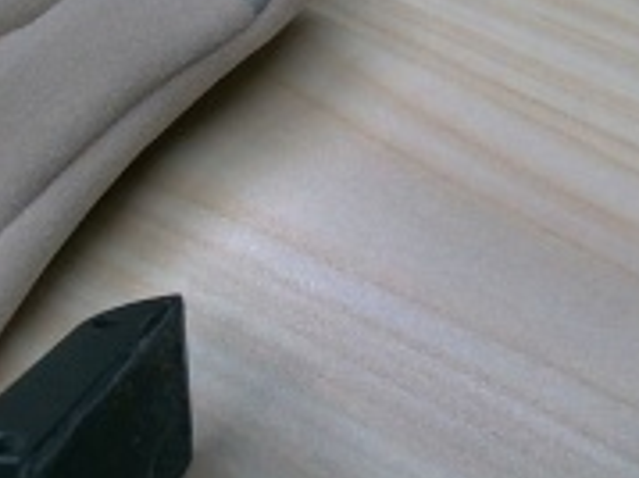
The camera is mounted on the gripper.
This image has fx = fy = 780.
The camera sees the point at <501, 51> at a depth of 0.14 meters.
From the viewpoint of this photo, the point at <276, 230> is 0.12 meters away.
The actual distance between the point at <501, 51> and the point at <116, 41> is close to 0.07 meters.
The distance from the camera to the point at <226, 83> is 0.14 meters.
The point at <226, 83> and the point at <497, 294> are 0.06 meters apart.
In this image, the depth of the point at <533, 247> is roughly 0.12 meters.
